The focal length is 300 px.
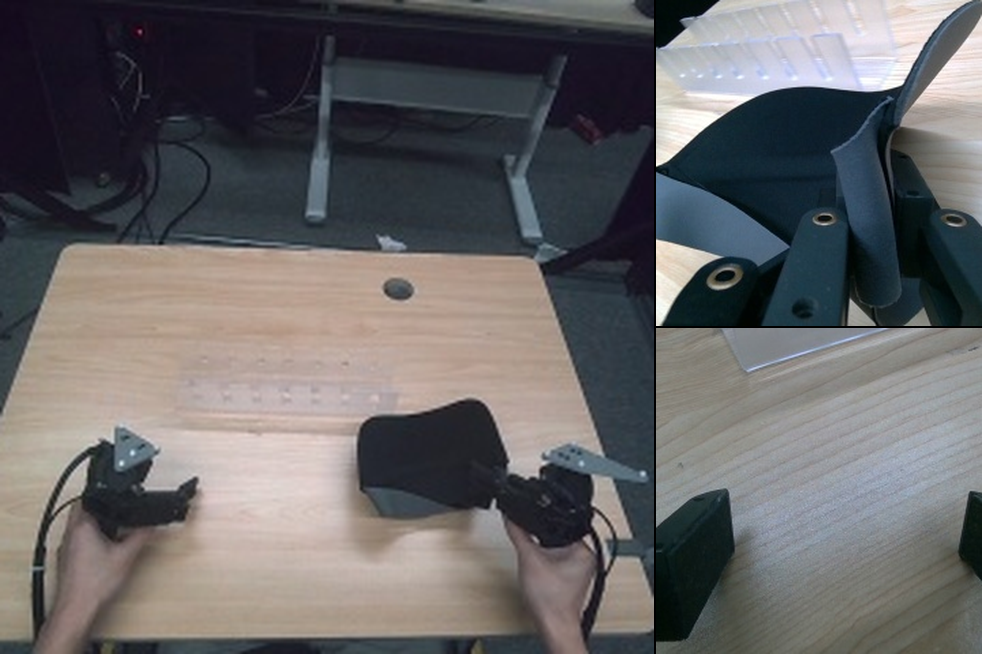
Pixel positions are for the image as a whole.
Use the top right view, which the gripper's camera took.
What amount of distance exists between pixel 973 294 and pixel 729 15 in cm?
36.9

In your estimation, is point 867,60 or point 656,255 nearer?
point 656,255

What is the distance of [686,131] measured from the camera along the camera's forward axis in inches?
13.54

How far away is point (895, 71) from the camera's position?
256mm

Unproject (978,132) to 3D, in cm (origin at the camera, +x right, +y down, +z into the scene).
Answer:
(10.5, -2.0, 18.3)

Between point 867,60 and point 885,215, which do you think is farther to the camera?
point 867,60

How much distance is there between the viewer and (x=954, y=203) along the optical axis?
6.38 inches

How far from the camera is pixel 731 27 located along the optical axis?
1.158 feet

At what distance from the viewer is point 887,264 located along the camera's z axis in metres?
0.07

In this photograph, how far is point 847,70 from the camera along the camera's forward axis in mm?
221

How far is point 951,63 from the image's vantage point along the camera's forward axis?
9.20 inches

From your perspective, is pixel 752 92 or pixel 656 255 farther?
pixel 752 92

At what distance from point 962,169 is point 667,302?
21.1cm

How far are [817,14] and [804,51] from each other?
69 millimetres

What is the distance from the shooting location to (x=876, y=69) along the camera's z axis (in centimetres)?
27.0

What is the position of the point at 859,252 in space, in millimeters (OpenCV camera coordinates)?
(10, 23, 73)

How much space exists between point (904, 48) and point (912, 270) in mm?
245
